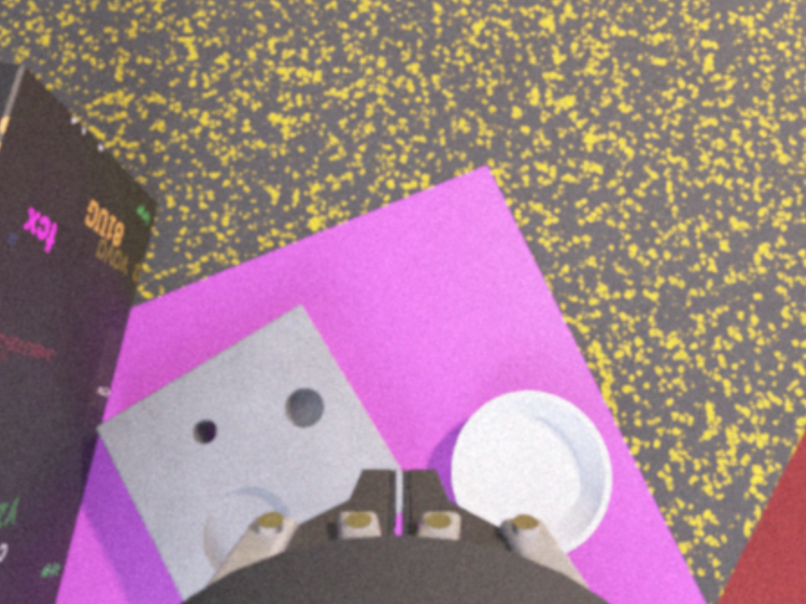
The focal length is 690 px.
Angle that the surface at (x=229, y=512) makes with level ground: 0°
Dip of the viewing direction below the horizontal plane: 78°
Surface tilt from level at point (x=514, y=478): 0°
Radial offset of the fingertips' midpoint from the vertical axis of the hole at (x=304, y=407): 0.04 m
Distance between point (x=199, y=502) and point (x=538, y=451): 0.12 m
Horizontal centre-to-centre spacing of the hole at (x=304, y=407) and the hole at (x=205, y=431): 0.03 m
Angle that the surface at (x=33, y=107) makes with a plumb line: 0°
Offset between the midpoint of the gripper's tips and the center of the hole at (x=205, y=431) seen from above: 0.07 m
